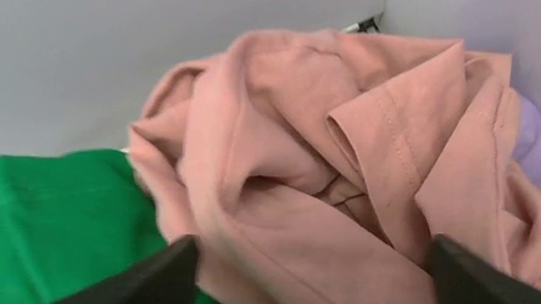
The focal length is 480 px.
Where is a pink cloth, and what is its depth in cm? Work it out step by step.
Location: (314, 155)
Endpoints: (204, 290), (511, 159)
Apparent size = √((511 − 204)² + (290 − 159)²) = 334 px
Physical size ≈ 12.0 cm
Depth = focal length × physical size ÷ apparent size = 480 × 12.0 ÷ 334 = 17.2 cm
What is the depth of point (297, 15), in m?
0.303
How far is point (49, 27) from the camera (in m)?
0.216
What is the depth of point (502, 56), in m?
0.226
